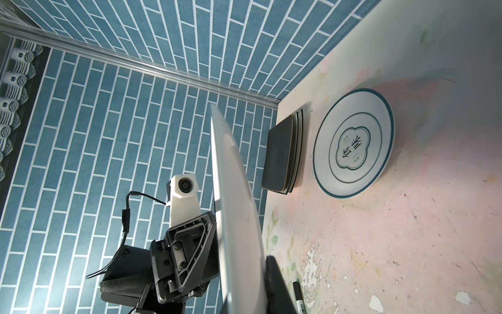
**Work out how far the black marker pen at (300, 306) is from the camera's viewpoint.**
Estimated at 38.1 centimeters.

